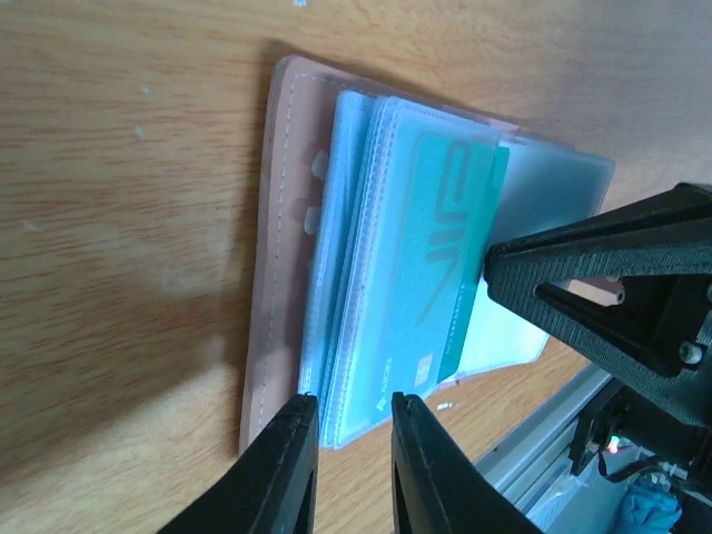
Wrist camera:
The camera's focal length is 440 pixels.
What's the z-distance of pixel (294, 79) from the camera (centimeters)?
9.0 centimeters

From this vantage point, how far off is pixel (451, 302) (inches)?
5.7 inches

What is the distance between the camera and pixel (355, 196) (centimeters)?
10.2 centimeters

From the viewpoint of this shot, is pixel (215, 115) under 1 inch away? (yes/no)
No

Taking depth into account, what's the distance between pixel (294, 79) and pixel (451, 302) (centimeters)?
8.8 centimeters

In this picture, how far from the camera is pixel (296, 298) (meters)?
0.107 meters

